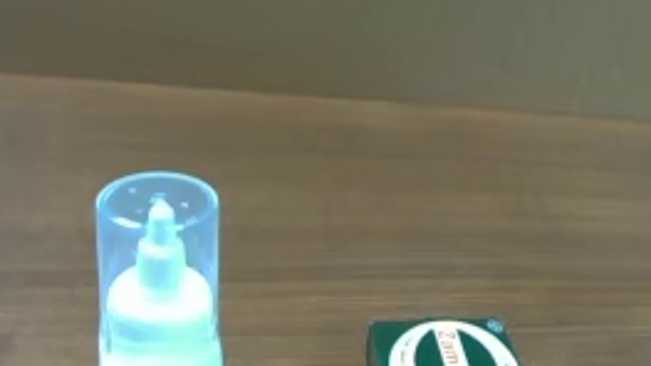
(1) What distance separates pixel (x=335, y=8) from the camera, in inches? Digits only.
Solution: 23.1
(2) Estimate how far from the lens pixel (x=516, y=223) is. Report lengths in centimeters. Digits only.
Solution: 47.8
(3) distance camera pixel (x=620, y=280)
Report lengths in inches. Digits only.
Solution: 16.9
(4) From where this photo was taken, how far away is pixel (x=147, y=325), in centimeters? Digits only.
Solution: 20.8
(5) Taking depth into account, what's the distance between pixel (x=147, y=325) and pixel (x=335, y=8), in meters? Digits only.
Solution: 0.413
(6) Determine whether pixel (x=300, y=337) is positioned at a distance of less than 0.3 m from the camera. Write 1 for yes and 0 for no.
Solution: 0
